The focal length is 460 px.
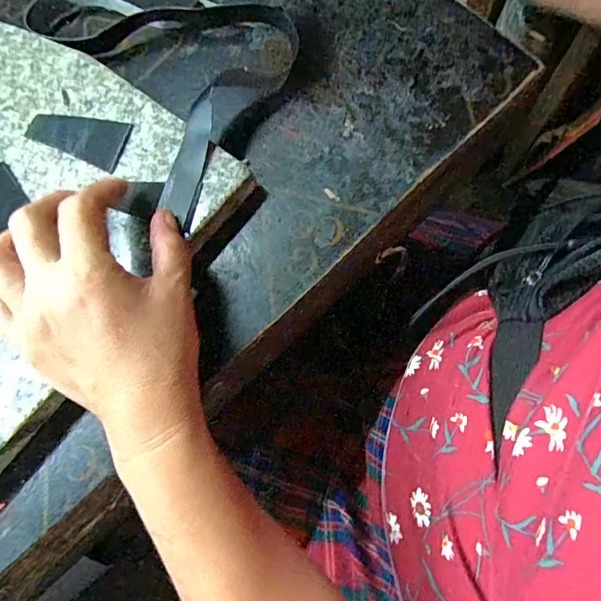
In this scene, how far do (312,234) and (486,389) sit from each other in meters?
0.144

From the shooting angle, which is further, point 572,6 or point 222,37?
point 222,37

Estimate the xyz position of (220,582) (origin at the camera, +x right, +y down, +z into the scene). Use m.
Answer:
(-0.036, 0.127, 0.208)

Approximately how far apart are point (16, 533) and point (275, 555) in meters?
0.144

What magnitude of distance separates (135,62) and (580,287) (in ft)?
1.109

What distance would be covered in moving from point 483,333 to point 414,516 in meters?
0.129

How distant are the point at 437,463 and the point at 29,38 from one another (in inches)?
15.43

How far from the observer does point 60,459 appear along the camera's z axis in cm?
25.9

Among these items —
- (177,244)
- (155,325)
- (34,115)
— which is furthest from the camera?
(34,115)

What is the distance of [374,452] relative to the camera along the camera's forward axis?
1.144 feet

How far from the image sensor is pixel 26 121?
0.978 feet

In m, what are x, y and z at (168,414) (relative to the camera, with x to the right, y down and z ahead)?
(-0.062, 0.053, 0.216)

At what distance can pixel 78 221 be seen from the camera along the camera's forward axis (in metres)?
0.218

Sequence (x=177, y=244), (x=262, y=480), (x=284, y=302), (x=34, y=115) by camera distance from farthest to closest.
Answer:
(x=262, y=480), (x=34, y=115), (x=284, y=302), (x=177, y=244)

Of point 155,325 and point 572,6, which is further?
point 572,6

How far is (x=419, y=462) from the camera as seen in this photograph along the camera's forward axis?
29.9 centimetres

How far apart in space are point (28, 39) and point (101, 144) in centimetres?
10.6

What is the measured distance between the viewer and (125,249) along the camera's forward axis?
0.266 meters

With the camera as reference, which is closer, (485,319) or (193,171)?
(193,171)

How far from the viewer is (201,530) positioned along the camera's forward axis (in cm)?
20.9

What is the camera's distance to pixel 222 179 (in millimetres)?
273

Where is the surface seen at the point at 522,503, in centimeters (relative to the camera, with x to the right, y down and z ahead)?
(10.8, 9.9, 22.3)

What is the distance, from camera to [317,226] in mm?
278
